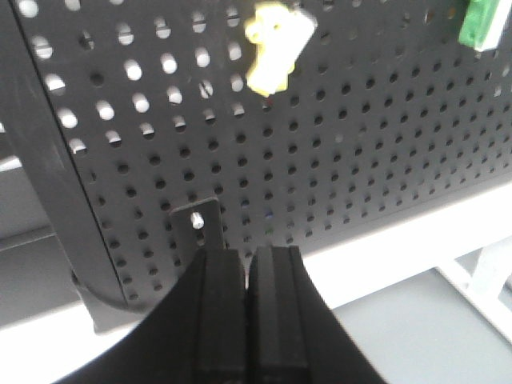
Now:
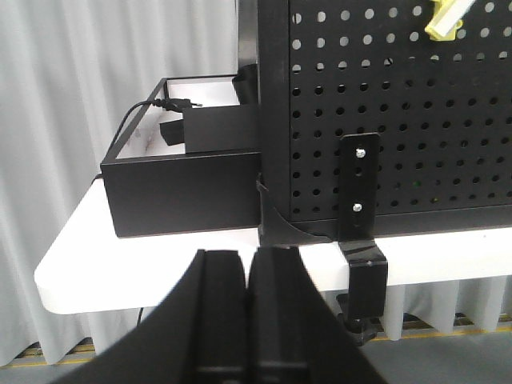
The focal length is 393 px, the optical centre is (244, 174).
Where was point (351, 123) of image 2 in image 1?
[179, 193]
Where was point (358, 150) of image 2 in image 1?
[194, 221]
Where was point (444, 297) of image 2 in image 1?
hidden
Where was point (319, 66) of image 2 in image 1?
[114, 138]
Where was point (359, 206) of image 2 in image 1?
hidden
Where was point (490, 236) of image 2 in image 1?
[348, 256]
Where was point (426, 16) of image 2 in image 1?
[247, 59]
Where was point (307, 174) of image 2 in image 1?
[136, 258]
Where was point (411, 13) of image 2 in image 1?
[228, 57]
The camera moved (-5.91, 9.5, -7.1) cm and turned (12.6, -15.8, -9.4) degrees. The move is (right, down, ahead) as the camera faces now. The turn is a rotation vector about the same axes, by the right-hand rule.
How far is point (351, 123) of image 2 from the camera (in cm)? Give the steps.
Same point in image 1: (179, 193)
Lens distortion: small
With the camera's turn undone = (179, 193) rotated by (-12.6, 15.8, 9.4) degrees = (278, 279)
Parallax in y = 279 - 123 = 156 px
Pixels from centre = 279 - 174 = 105 px
Depth = (focal length × move down - pixels from centre × move ahead) / parallax = (393 × 9.5 - 105 × (-7.1)) / 156 = (3733.5 - (-745.5)) / 156 = 4479 / 156 = 28.7 cm
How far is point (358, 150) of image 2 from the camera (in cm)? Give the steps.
Same point in image 1: (194, 221)
Lens distortion: small
With the camera's turn undone = (194, 221) rotated by (-12.6, 15.8, 9.4) degrees = (288, 312)
Parallax in y = 312 - 150 = 162 px
Pixels from centre = 312 - 174 = 138 px
Depth = (focal length × move down - pixels from centre × move ahead) / parallax = (393 × 9.5 - 138 × (-7.1)) / 162 = (3733.5 - (-979.8)) / 162 = 4713.3 / 162 = 29.1 cm
